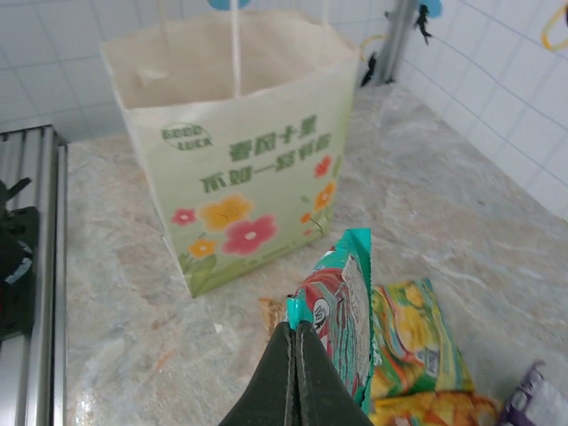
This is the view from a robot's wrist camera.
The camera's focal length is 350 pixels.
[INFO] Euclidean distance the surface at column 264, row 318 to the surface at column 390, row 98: 570 mm.
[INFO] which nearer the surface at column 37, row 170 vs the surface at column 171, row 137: The surface at column 171, row 137.
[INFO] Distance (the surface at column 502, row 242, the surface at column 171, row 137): 483 mm.
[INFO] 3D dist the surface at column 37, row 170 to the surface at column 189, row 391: 448 mm.
